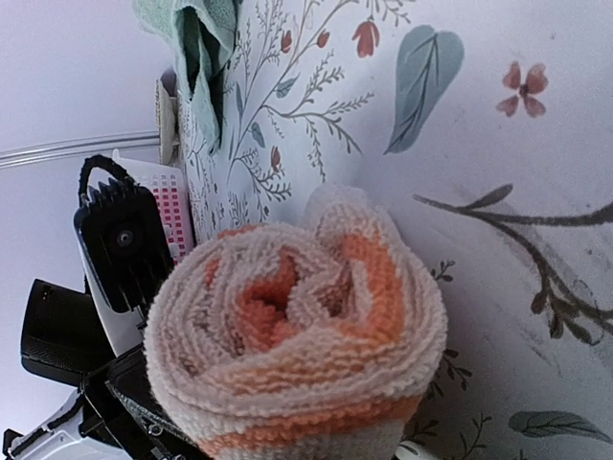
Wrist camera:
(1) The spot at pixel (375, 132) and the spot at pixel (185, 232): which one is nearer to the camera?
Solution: The spot at pixel (375, 132).
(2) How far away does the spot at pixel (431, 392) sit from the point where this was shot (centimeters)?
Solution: 7.5 cm.
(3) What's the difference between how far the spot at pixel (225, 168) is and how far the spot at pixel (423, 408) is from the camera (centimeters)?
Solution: 15.8 cm.
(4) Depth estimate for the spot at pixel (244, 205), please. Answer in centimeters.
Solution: 20.1 cm.
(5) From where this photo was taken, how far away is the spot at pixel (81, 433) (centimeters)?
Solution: 19.0 cm.
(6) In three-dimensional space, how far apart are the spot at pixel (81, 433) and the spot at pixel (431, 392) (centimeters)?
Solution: 28.1 cm.
